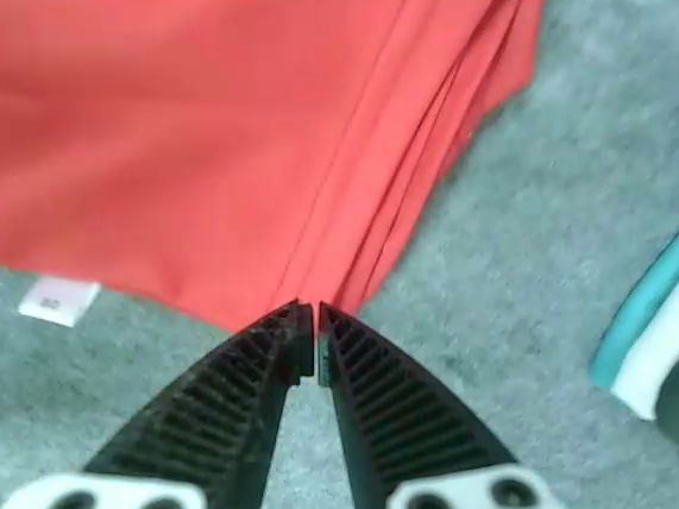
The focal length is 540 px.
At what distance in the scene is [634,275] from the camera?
185mm

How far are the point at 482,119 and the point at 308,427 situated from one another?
14.4 centimetres

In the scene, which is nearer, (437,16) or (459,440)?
(459,440)

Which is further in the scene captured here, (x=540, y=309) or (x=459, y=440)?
(x=540, y=309)

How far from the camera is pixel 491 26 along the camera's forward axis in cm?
14.0

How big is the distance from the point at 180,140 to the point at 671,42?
144mm

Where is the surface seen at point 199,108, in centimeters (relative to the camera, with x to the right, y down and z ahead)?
(-4.1, -4.3, 16.0)

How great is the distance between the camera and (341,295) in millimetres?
172

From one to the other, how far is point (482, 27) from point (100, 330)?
170 mm

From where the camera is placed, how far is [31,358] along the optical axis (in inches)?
8.58

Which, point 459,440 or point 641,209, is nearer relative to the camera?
point 459,440

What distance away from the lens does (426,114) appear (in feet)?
0.488

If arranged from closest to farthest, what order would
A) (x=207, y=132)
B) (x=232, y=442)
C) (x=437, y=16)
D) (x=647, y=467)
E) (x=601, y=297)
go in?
(x=232, y=442)
(x=437, y=16)
(x=207, y=132)
(x=601, y=297)
(x=647, y=467)

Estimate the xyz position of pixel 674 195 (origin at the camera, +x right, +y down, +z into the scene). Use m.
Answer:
(0.106, -0.019, 0.170)

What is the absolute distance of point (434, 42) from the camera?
141mm

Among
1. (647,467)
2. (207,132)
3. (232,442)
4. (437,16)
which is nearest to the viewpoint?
(232,442)

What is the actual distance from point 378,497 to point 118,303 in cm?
15.1

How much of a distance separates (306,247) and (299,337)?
0.051 metres

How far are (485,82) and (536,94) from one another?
0.80 inches

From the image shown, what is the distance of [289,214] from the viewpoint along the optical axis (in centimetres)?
17.1

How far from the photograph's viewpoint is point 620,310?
0.623ft

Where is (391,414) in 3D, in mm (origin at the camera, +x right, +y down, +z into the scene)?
(9, 28, 95)

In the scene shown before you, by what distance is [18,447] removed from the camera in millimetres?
245
